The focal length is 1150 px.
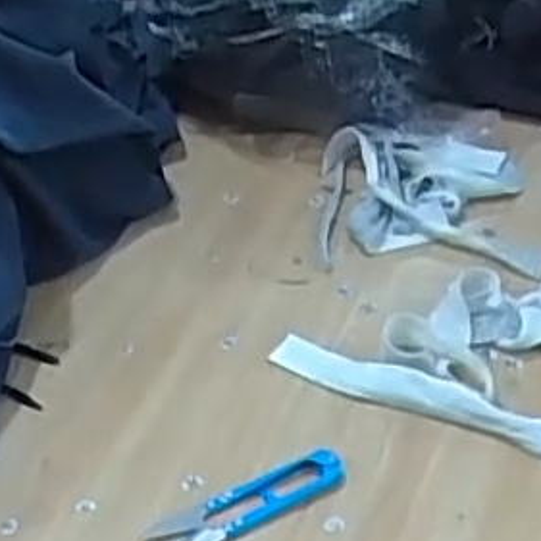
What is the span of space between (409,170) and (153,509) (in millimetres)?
347

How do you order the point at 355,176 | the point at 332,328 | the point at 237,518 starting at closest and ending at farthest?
1. the point at 237,518
2. the point at 332,328
3. the point at 355,176

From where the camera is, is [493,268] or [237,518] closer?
[237,518]

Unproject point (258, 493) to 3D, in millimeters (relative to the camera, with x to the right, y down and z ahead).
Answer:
(-6, 126, 642)

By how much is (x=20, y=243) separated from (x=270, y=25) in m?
0.26

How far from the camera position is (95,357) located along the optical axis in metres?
0.75

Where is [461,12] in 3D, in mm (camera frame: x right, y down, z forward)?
(144, -197, 930)

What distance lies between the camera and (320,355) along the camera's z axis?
0.73m

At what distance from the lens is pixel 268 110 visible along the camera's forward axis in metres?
0.90

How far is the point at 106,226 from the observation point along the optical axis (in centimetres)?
82.0

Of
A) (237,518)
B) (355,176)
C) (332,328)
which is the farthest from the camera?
(355,176)

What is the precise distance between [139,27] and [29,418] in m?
0.37

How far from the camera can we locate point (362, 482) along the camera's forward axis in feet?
2.14

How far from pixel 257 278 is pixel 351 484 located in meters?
0.20

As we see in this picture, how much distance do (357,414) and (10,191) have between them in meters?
0.26

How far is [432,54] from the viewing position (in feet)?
3.03

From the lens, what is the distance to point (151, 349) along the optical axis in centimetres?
75.6

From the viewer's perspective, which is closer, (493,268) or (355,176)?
(493,268)

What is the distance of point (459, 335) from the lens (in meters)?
0.72

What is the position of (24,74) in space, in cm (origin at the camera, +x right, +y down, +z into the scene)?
(-16.1, -12.9, 75.4)

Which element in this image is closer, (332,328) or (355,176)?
(332,328)

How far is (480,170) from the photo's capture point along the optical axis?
87.6 centimetres

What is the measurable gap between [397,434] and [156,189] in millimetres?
281
